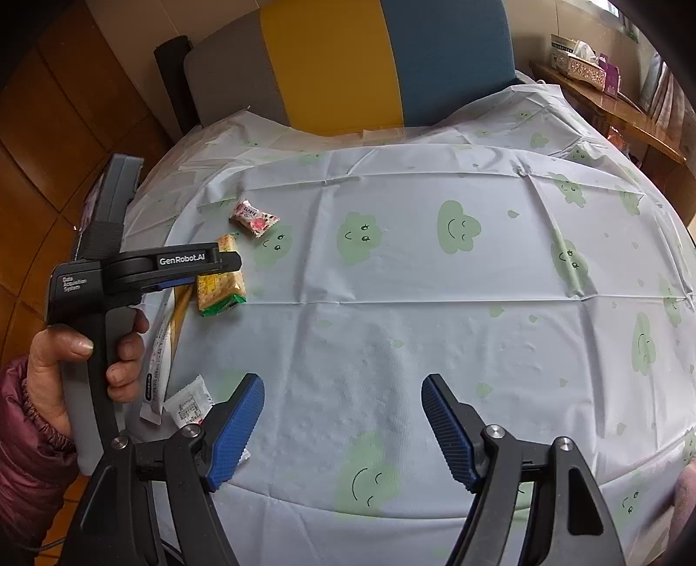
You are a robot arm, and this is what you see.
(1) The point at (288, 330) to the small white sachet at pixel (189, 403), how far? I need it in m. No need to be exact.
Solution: Around 0.11 m
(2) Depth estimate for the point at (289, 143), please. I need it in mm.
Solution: Around 639 mm
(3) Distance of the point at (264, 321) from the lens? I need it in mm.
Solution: Around 234 mm
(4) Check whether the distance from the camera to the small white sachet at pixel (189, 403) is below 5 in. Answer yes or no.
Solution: No
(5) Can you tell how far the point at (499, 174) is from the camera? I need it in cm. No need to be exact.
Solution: Around 25 cm
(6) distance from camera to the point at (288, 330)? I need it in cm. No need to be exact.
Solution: Around 22 cm
